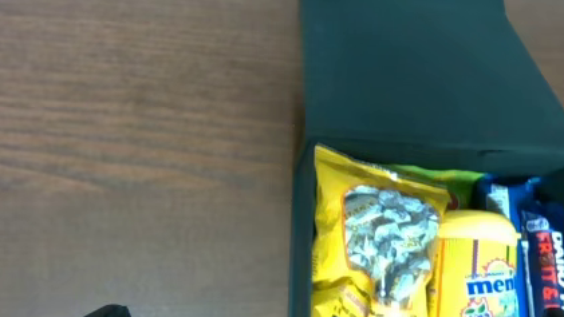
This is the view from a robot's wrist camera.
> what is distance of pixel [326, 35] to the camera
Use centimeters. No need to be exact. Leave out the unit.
34
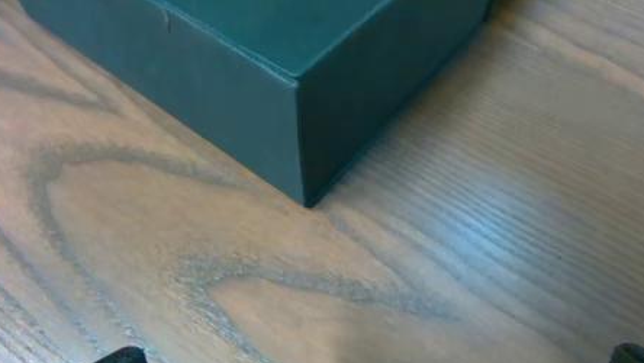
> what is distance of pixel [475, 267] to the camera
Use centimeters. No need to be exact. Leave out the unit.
20
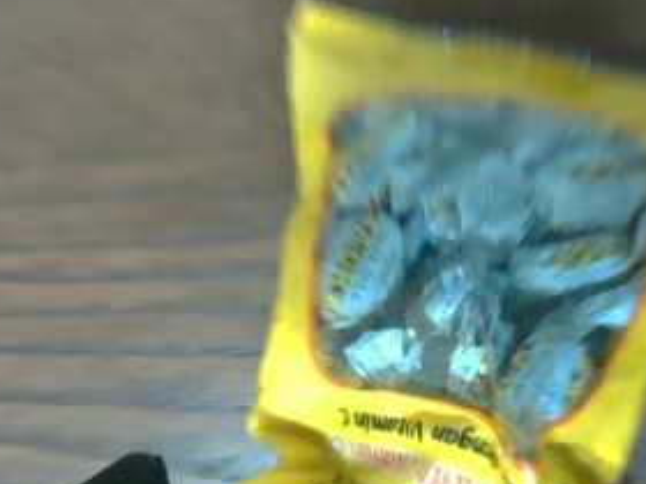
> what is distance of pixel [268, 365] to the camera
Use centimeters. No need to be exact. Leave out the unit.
17
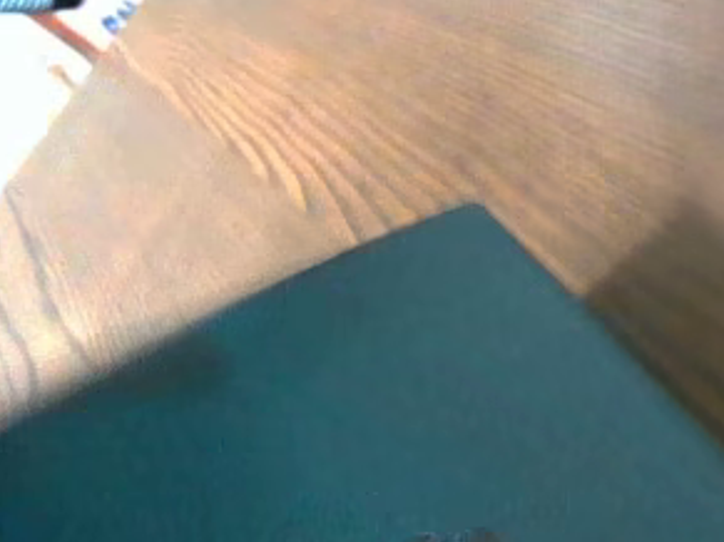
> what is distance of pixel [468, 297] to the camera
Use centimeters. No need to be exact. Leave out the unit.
27
